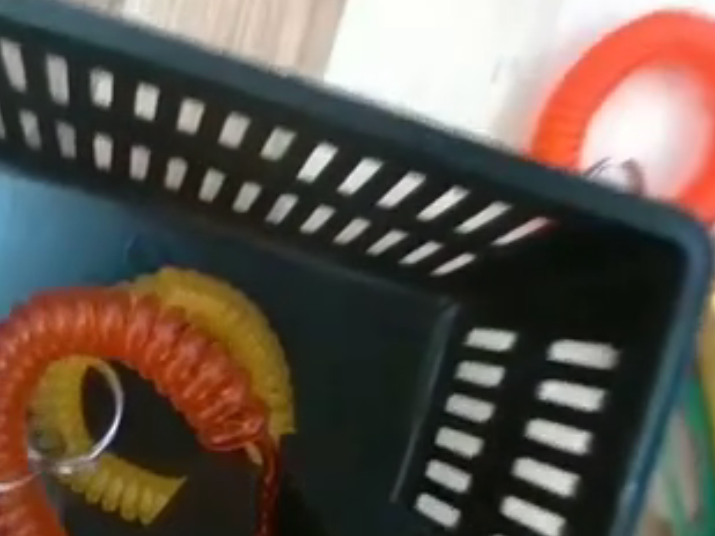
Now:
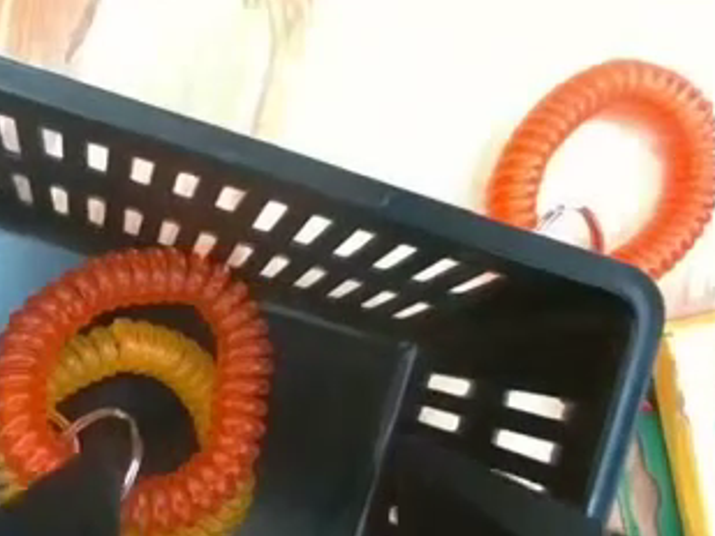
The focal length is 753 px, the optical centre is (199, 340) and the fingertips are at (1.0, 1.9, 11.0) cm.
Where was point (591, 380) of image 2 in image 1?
[641, 326]
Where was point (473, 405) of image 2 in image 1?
[515, 359]
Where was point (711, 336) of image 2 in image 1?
out of view
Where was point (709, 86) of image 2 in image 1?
out of view
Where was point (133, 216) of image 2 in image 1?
[176, 167]
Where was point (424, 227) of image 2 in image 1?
[473, 172]
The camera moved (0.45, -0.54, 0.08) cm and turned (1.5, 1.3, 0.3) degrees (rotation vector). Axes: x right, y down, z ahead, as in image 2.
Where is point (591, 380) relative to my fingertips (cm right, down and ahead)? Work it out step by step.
In image 1: (641, 326)
Lens distortion: small
Corrected for the turn = (641, 326) rotated by (-1.5, -1.3, -0.3) degrees = (618, 344)
Parallax in y = 344 - 380 = -36 px
Pixels from centre = 344 - 340 = 4 px
Depth = (focal length * move down - pixels from centre * move ahead) / parallax = (753 * (-0.54) - 4 * 0.08) / (-36) = (-406.62 - 0.32) / (-36) = -406.94 / (-36) = 11.3 cm
Right of the camera = (x - centre x) * depth / focal length = (591 - 199) * 11.3 / 753 = 5.9 cm
Down from the camera = (y - centre y) * depth / focal length = (380 - 340) * 11.3 / 753 = 0.6 cm
From the fingertips = (right, down, depth) - fingertips = (5.9, 0.6, 11.3) - (1.0, 1.9, 11.0) = (4.9, -1.3, 0.3) cm
Would closing now pinch that exact spot? maybe
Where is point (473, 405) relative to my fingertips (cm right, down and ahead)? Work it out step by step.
In image 1: (515, 359)
Lens distortion: small
Corrected for the turn = (515, 359) rotated by (-1.5, -1.3, -0.3) degrees = (496, 377)
Parallax in y = 377 - 405 = -28 px
Pixels from centre = 377 - 340 = 37 px
Depth = (focal length * move down - pixels from centre * move ahead) / parallax = (753 * (-0.54) - 37 * 0.08) / (-28) = (-406.62 - 2.96) / (-28) = -409.58 / (-28) = 14.6 cm
Right of the camera = (x - centre x) * depth / focal length = (473 - 199) * 14.6 / 753 = 5.3 cm
Down from the camera = (y - centre y) * depth / focal length = (405 - 340) * 14.6 / 753 = 1.3 cm
From the fingertips = (right, down, depth) - fingertips = (5.3, 1.3, 14.6) - (1.0, 1.9, 11.0) = (4.3, -0.6, 3.6) cm
Would closing now pinch that exact spot? no
